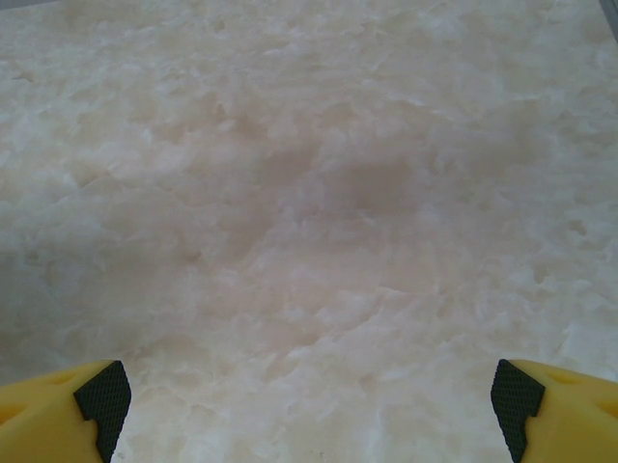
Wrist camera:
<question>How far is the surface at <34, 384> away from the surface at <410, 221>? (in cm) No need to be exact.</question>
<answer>27</answer>
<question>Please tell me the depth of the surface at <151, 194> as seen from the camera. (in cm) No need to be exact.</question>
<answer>34</answer>
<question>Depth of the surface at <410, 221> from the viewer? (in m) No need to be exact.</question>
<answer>0.30</answer>
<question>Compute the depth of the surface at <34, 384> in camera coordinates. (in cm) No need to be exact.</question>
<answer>8</answer>
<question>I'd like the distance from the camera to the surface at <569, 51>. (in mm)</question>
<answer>339</answer>
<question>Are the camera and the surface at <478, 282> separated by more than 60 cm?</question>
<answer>no</answer>
